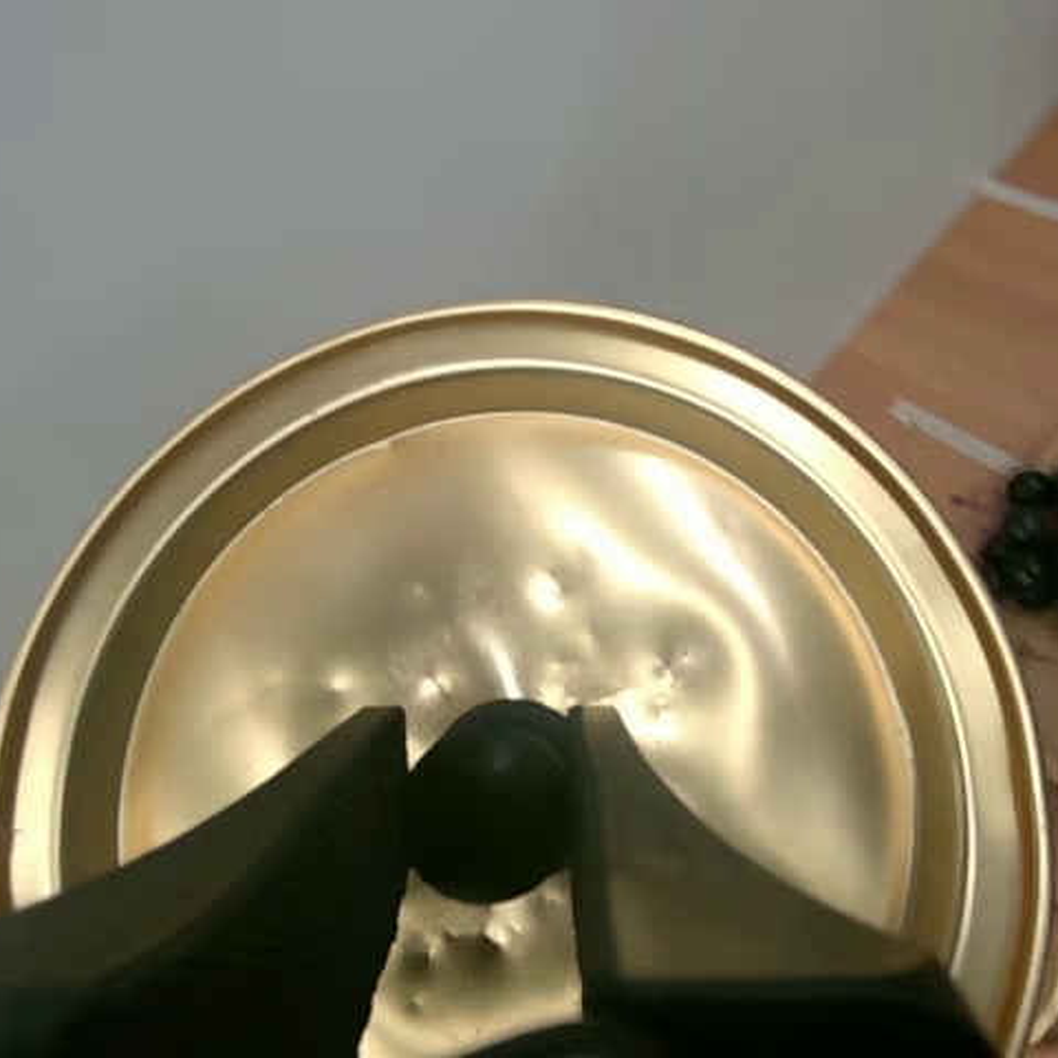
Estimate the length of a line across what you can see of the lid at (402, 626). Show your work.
Real size ≈ 15.7 cm
Edge pixels: (59, 581), (1027, 709)
Size in the image = √((1027 - 59)² + (709 - 581)²) = 976 px
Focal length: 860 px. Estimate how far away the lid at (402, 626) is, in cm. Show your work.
Distance = focal length × real size / size in the image = 860 × 15.7 / 976 = 13.8 cm
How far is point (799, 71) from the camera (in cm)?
39.3
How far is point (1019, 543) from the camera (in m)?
0.404
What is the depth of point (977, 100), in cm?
50.3
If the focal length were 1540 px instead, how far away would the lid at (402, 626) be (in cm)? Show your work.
Distance = focal length × real size / size in the image = 1540 × 15.7 / 976 = 24.8 cm
